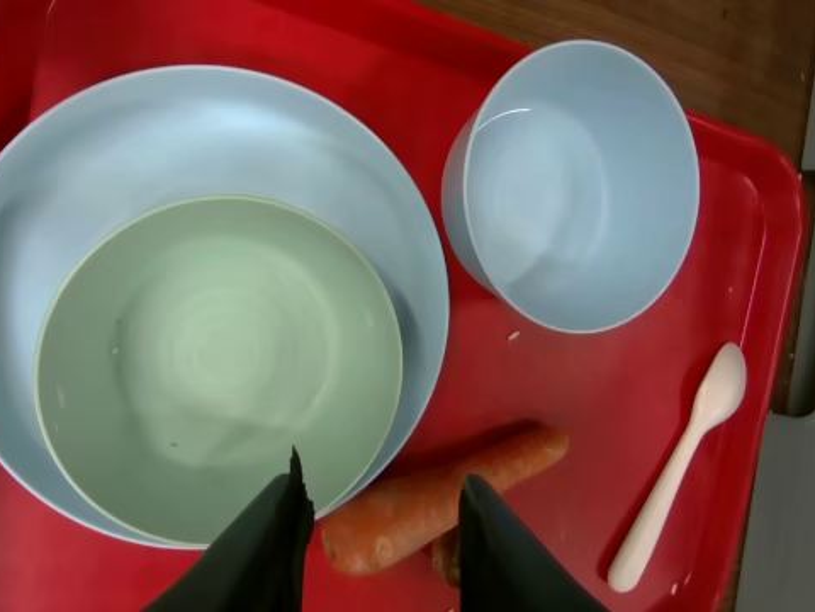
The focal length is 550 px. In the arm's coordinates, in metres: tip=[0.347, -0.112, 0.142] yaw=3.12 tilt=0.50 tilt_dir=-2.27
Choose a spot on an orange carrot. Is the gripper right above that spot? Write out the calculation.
Orange carrot: pixel (389, 521)
Spot straight below the gripper: (270, 360)
Offset right in the image ≈ 0.045 m
Offset up in the image ≈ -0.065 m
Image right, in the arm's axes = (cos(yaw), sin(yaw)) = (cos(3.12), sin(3.12)) = (-1.000, 0.022)
Image up, in the arm's axes = (-sin(yaw), cos(yaw)) = (-0.022, -1.000)
Move = offset right × image right + offset up × image up = 0.045 × (-1.000, 0.022) + (-0.065) × (-0.022, -1.000) = (-0.044, 0.066) m
New position = tip + move = (0.347, -0.112) + (-0.044, 0.066) = (0.303, -0.046) m
Length of the move = √((-0.044)² + 0.066²) = 0.079 m
Lined up (within 0.02 m)? 0.079 ≥ 0.02, so no
